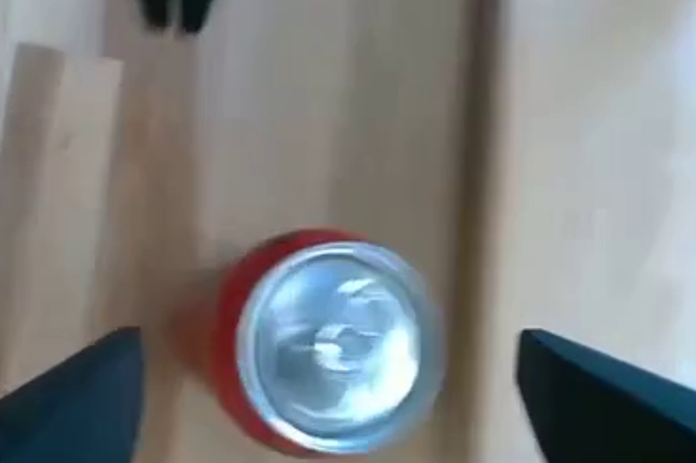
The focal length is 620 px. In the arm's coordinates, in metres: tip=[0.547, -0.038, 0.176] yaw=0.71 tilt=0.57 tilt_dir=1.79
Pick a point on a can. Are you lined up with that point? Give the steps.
Can: pixel (311, 350)
Going straight down, the gripper lands at: (274, 348)
Offset right in the image ≈ 0.010 m
Offset up in the image ≈ -0.001 m
Image right, in the arm's axes = (cos(yaw), sin(yaw)) = (cos(0.71), sin(0.71)) = (0.758, 0.652)
Image up, in the arm's axes = (-sin(yaw), cos(yaw)) = (-0.652, 0.758)
Move = offset right * image right + offset up * image up = 0.010 * (0.758, 0.652) + (-0.001) * (-0.652, 0.758) = (0.008, 0.006) m
Target = tip + move = (0.547, -0.038) + (0.008, 0.006) = (0.555, -0.032) m
Distance to move = sqrt(0.008^2 + 0.006^2) = 0.010 m
Lined up (within 0.02 m)? 0.010 < 0.02, so yes
